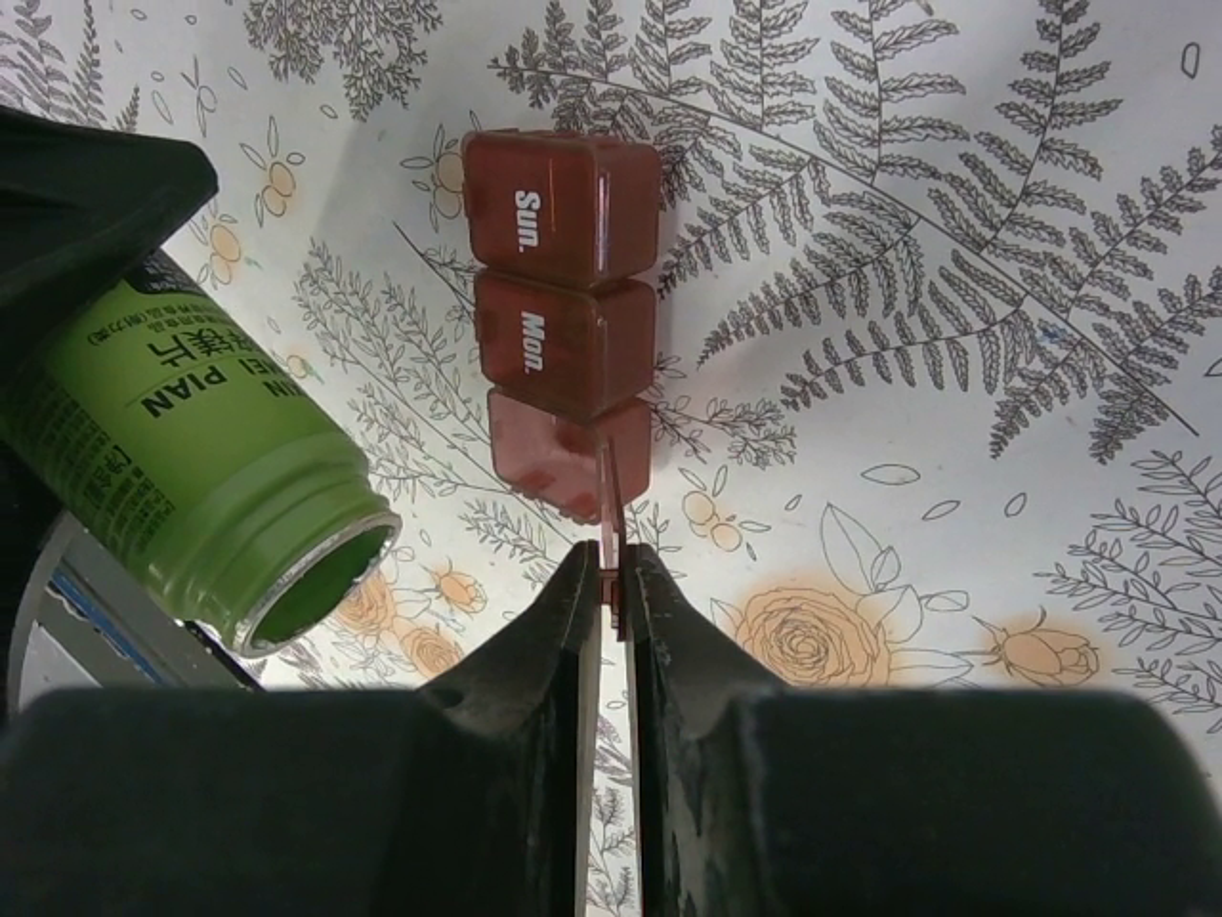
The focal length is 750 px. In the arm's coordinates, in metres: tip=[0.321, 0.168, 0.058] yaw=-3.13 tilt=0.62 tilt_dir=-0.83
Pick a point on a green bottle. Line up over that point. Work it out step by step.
Green bottle: at (167, 430)
Spot straight below the gripper: (698, 467)
Error right in the picture ≈ -0.074 m
Error up in the picture ≈ 0.029 m
Picture right, in the arm's axes = (cos(yaw), sin(yaw)) = (cos(-3.13), sin(-3.13)) = (-1.000, -0.012)
Picture up, in the arm's axes = (-sin(yaw), cos(yaw)) = (0.012, -1.000)
Move = error right × picture right + error up × picture up = -0.074 × (-1.000, -0.012) + 0.029 × (0.012, -1.000) = (0.074, -0.028) m
New position = tip + move = (0.321, 0.168) + (0.074, -0.028) = (0.395, 0.140) m
Length of the move = √(0.074² + (-0.028)²) = 0.079 m
Lined up to begin with (within 0.02 m)? 0.079 ≥ 0.02, so no
